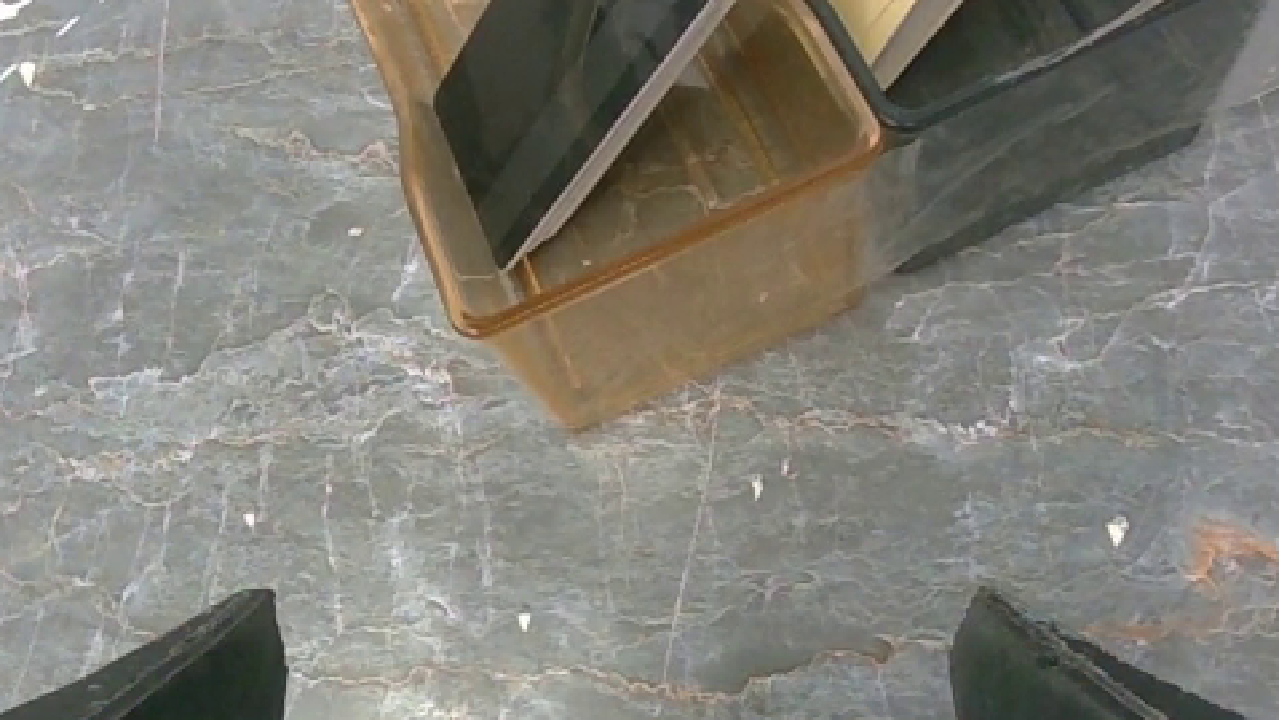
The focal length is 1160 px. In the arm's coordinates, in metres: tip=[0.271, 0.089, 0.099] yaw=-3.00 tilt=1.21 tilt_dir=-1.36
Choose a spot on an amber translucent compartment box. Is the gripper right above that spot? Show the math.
Amber translucent compartment box: pixel (804, 180)
Where the gripper would land: (710, 704)
Gap right in the image: about 0.027 m
Gap up in the image: about 0.078 m
Image right, in the arm's axes = (cos(yaw), sin(yaw)) = (cos(-3.00), sin(-3.00)) = (-0.990, -0.141)
Image up, in the arm's axes = (-sin(yaw), cos(yaw)) = (0.141, -0.990)
Move = gap right * image right + gap up * image up = 0.027 * (-0.990, -0.141) + 0.078 * (0.141, -0.990) = (-0.016, -0.081) m
Goal = tip + move = (0.271, 0.089) + (-0.016, -0.081) = (0.255, 0.008) m
Distance to move = sqrt((-0.016)^2 + (-0.081)^2) = 0.083 m
Lined up (within 0.02 m)? 0.083 >= 0.02, so no
